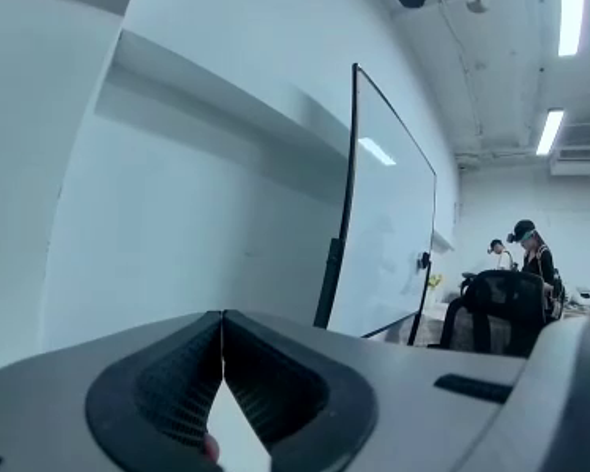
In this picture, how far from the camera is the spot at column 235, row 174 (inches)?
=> 28.4
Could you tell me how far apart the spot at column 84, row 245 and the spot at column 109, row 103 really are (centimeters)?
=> 36.6
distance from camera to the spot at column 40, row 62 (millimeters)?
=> 173
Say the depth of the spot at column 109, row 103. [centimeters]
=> 40.2
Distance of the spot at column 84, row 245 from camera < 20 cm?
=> No.
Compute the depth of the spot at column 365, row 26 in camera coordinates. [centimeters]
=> 113.2
